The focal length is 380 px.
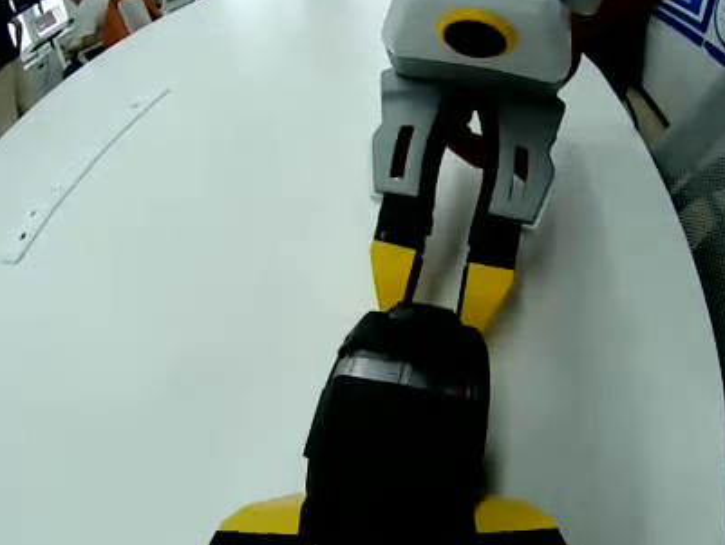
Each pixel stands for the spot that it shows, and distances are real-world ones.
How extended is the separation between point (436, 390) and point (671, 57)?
7.819ft

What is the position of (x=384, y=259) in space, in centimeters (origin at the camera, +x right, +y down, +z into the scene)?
(1.0, -0.6, 18.2)

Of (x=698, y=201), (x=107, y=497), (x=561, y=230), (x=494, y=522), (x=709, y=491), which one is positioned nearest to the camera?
(x=494, y=522)

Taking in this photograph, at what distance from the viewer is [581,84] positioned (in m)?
0.36

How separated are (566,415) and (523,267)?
0.09 m

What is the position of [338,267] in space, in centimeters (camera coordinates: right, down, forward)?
(-1.4, -0.3, 22.4)

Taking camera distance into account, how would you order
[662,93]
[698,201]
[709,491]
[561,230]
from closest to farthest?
[709,491]
[561,230]
[698,201]
[662,93]

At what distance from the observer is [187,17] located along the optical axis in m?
0.84

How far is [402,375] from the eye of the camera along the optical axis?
90 millimetres

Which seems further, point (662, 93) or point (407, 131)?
point (662, 93)

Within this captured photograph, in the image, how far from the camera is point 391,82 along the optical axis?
175mm

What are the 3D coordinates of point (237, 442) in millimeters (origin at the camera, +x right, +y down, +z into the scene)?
(-63, 81, 168)

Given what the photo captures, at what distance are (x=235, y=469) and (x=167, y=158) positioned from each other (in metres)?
0.30

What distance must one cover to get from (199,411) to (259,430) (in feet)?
0.12

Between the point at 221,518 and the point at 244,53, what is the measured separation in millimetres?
575

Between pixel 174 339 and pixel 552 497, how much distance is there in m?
0.22

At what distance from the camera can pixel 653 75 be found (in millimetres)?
1450

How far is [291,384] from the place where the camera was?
0.18 m

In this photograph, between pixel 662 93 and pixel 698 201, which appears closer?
pixel 698 201

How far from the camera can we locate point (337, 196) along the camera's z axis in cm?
26.2

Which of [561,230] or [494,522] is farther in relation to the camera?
[561,230]

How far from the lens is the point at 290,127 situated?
327 mm

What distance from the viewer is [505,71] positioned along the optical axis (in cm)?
13.3
